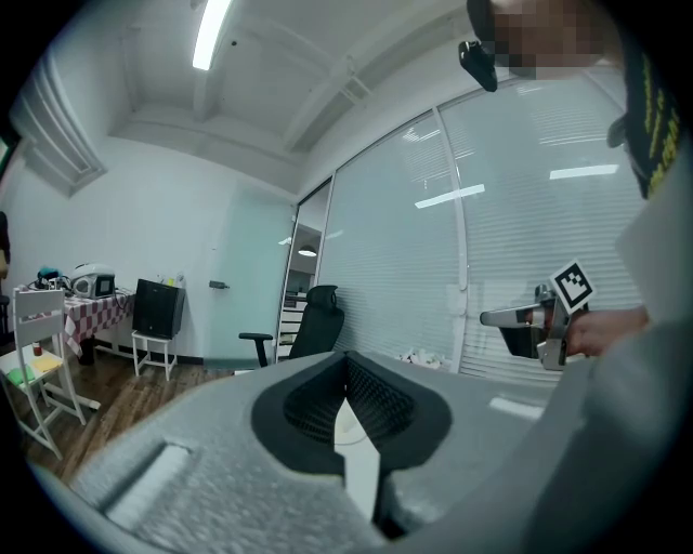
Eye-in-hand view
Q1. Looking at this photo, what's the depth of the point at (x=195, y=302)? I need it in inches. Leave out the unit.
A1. 57.6

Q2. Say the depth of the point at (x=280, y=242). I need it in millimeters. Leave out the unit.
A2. 2153

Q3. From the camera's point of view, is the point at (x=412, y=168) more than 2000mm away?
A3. No.

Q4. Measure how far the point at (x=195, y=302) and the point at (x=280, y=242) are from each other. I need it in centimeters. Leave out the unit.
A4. 131.2

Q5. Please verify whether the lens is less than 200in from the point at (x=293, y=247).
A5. Yes.

